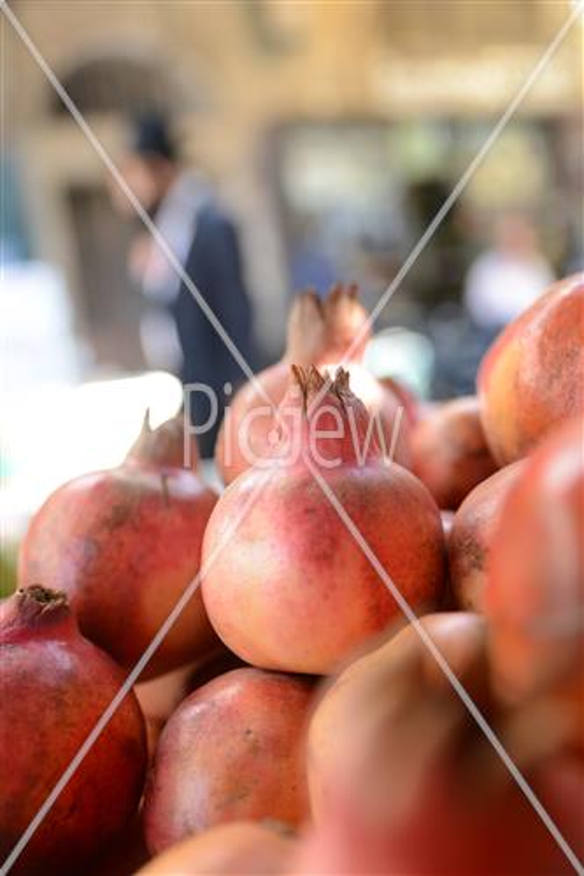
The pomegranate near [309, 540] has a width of 85 mm.
